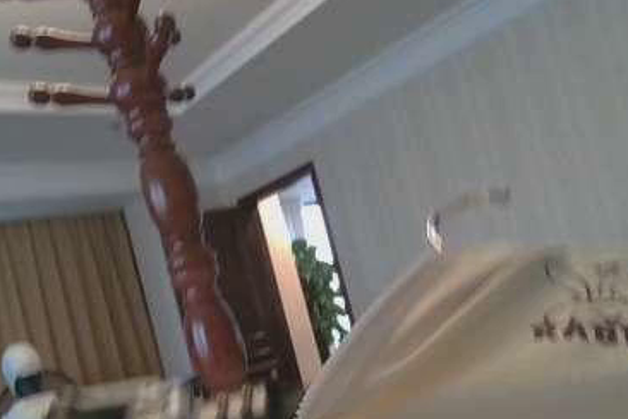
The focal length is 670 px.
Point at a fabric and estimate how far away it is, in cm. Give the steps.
Location: (54, 284)
Edges: (35, 222), (60, 369)
Size in the image = √((60 - 35)² + (369 - 222)²) = 149 px
Actual size ≈ 120.4 cm
Distance = focal length × actual size / size in the image = 670 × 120.4 / 149 = 541.4 cm
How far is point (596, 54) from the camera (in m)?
3.38
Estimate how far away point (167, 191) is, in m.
0.99
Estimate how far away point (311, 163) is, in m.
5.03
